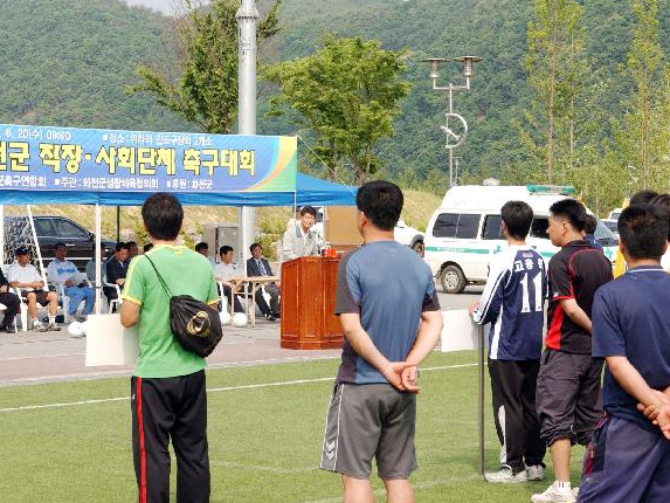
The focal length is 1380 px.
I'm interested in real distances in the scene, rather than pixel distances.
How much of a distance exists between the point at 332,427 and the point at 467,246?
26062 millimetres

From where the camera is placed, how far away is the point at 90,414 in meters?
12.5

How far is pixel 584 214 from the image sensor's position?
8.35m

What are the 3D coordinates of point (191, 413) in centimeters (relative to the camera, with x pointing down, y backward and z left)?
(87, -742, 77)

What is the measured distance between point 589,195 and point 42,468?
49.1 meters

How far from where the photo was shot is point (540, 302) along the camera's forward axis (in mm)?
9018

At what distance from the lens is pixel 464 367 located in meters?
16.7

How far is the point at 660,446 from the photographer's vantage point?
5535 millimetres

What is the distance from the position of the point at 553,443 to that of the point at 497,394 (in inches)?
34.2

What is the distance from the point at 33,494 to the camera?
8804mm

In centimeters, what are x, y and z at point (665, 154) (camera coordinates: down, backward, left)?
(-366, -5255, -1256)

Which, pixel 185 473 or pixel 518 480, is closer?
pixel 185 473

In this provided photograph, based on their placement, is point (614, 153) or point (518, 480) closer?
point (518, 480)

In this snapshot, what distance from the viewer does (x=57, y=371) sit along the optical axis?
1618 centimetres

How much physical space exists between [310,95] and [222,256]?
20.9 metres

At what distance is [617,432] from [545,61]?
146 ft

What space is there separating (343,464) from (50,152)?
14.4m

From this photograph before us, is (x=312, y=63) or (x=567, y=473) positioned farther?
(x=312, y=63)

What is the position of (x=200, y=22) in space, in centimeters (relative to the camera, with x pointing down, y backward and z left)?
(-661, -3968, 389)

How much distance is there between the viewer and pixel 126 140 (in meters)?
21.1

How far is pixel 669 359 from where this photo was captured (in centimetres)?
553

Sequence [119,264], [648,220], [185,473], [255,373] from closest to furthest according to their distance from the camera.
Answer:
[648,220], [185,473], [255,373], [119,264]

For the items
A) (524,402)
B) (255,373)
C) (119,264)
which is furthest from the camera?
(119,264)
